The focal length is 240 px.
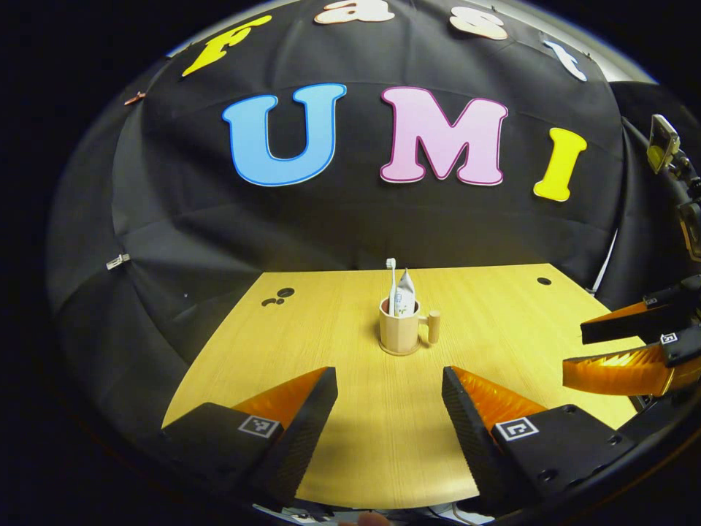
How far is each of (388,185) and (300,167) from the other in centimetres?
24.0

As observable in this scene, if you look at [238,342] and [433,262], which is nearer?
[238,342]

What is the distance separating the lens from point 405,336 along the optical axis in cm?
41.6

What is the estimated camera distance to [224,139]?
19.72 inches

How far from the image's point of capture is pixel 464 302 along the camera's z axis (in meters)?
0.56

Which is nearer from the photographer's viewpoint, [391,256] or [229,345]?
[229,345]

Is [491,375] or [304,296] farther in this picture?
[304,296]

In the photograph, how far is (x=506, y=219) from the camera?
0.61m

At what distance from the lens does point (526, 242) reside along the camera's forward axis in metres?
0.65

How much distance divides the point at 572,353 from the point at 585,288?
752 mm

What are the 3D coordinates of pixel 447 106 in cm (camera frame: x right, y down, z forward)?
(22.6, -47.6, 44.6)

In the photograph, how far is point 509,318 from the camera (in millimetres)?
474

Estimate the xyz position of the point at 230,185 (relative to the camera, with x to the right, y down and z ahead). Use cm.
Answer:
(-36.2, -25.2, 59.0)

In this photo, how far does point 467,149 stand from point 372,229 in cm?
38.4

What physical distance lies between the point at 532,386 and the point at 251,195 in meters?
0.86

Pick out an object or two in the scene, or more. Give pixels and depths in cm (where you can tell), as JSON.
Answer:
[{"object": "thin beige coaster", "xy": [401, 352], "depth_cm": 43.3}, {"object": "wooden table", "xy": [510, 307], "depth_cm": 51.0}, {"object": "white toothbrush", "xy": [392, 264]}]

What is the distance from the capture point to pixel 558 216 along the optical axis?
22.62 inches

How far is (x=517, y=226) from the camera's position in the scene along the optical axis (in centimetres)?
62.3
